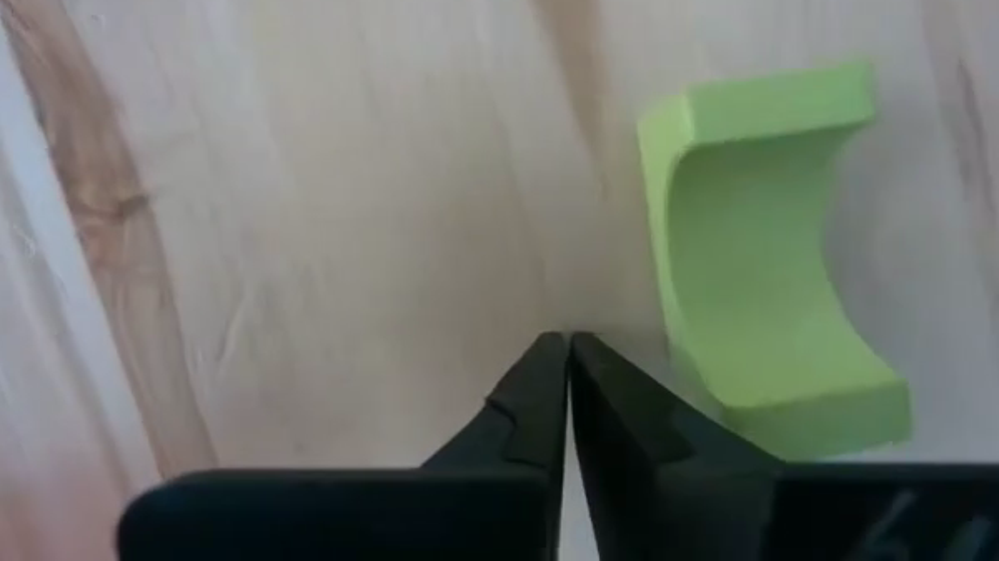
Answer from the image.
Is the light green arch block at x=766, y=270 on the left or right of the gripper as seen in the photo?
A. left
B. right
B.
